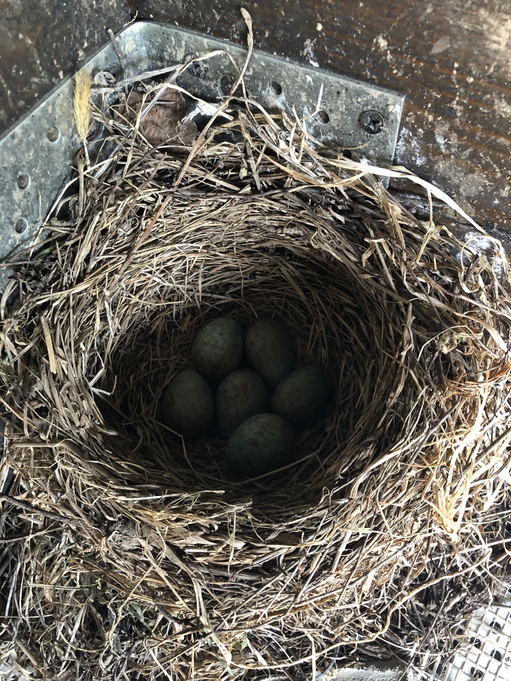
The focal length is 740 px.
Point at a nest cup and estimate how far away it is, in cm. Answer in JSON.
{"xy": [246, 301], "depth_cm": 30.8}
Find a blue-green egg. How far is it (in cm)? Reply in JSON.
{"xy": [261, 445], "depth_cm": 26.6}
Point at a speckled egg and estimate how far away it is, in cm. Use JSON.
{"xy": [270, 350], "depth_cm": 29.1}
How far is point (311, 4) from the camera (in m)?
0.228
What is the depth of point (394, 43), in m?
0.223
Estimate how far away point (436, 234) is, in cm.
24.3
